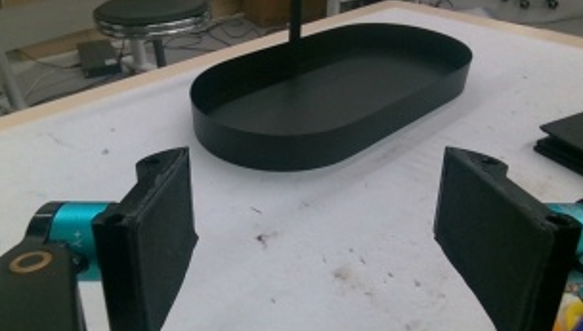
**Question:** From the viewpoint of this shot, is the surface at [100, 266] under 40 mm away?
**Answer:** no

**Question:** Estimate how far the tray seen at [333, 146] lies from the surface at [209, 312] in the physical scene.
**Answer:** I'd say 145 mm.

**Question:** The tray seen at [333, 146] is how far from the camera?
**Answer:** Looks like 295 mm.

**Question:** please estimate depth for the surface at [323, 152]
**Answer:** Looks like 294 mm.

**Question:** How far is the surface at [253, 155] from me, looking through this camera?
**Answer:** The depth is 291 mm.

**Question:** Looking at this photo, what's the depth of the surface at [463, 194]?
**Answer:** 99 mm from the camera.

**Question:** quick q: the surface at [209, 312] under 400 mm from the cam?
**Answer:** yes

